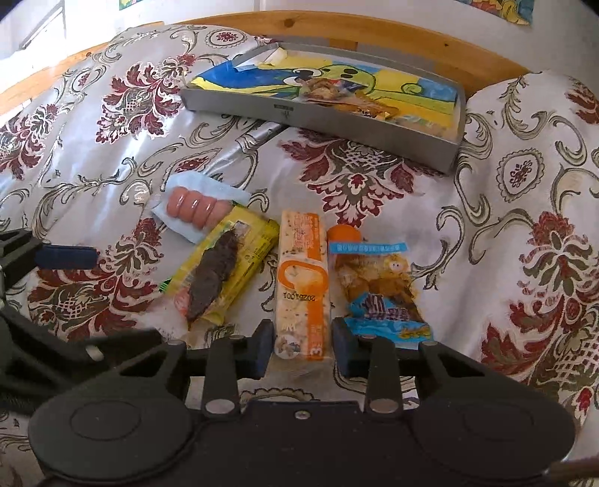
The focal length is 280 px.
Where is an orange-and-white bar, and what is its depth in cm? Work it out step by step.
Location: (303, 277)
Edge pixels: (276, 285), (329, 286)
Size in the image = sqrt((329 - 276)**2 + (286 - 285)**2) = 53 px
True size ~ 2.8 cm
Depth = focal length * true size / size in the image = 280 * 2.8 / 53 = 14.8 cm
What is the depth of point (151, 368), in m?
0.072
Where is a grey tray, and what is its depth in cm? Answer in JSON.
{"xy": [318, 120], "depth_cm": 26.5}
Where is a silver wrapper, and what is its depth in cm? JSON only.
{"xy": [258, 136], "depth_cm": 28.8}
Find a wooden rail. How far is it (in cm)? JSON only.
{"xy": [411, 33], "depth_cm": 33.0}
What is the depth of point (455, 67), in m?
0.337
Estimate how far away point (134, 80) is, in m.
0.317
